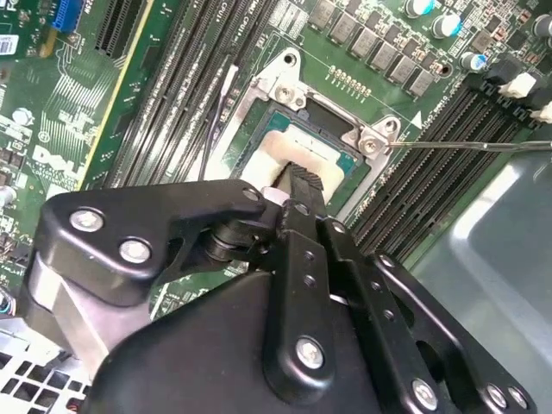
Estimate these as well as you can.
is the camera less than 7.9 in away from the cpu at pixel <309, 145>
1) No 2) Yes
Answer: 2
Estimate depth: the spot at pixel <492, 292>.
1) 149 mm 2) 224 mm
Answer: 1
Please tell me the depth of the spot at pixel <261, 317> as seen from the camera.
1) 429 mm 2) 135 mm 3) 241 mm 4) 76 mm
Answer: 4
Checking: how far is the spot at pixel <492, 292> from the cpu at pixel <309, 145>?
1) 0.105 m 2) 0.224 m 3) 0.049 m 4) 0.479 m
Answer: 1
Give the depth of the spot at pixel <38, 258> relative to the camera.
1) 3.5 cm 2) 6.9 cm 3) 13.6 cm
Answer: 2
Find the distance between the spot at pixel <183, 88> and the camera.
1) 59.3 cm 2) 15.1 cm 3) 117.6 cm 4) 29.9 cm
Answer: 2
